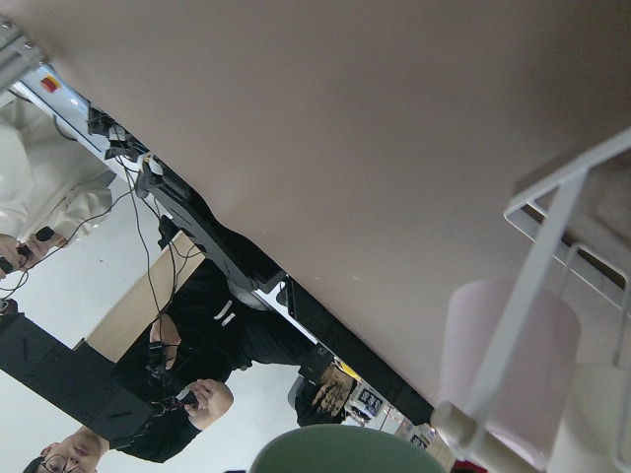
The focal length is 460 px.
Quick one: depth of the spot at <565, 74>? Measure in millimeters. 231
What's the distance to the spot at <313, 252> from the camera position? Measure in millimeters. 612
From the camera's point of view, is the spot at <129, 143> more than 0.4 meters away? Yes.
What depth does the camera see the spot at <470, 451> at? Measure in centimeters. 19.0
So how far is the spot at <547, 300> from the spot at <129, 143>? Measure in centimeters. 78.9
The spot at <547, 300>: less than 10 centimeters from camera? No.
